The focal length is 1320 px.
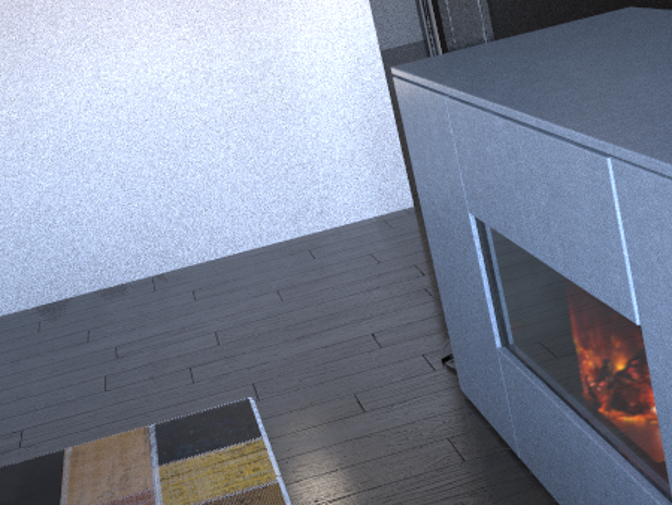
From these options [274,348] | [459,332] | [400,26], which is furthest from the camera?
[400,26]

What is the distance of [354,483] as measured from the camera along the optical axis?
296 centimetres

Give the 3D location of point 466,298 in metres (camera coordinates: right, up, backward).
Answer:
(0.29, -0.10, -2.96)

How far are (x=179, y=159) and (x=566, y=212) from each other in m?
3.31

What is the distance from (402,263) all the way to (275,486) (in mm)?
1713

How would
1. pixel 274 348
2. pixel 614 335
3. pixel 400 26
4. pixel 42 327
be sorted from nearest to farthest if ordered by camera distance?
pixel 614 335 → pixel 274 348 → pixel 42 327 → pixel 400 26

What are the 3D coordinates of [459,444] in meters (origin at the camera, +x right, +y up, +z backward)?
(0.28, -0.44, -3.04)

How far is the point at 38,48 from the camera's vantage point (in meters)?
5.02

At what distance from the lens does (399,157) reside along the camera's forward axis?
5359mm

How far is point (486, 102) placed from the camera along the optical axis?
2355 millimetres

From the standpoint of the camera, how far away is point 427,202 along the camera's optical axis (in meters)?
3.10

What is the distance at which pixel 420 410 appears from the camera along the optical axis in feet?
10.8

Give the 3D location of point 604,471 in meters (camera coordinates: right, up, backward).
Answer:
(0.45, -0.37, -2.24)

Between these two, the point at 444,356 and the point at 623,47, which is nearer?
the point at 623,47

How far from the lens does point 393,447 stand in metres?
3.10

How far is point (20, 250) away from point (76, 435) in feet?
5.45

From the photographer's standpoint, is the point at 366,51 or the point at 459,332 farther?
the point at 366,51

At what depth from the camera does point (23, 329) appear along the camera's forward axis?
493 cm

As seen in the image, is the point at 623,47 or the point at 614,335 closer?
the point at 614,335

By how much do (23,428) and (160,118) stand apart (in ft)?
5.53

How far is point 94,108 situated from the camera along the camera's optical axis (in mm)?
5105

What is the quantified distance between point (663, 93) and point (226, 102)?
3.30 m

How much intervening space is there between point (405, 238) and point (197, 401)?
146cm
